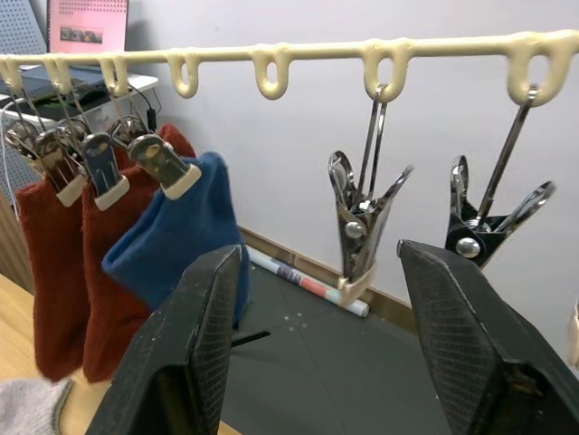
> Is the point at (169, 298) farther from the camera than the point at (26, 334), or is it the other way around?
the point at (26, 334)
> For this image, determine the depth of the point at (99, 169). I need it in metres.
0.186 metres
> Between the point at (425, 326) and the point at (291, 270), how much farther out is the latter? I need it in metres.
1.393 metres
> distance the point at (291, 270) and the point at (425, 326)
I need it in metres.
1.408 metres
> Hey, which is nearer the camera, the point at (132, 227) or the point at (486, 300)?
the point at (486, 300)
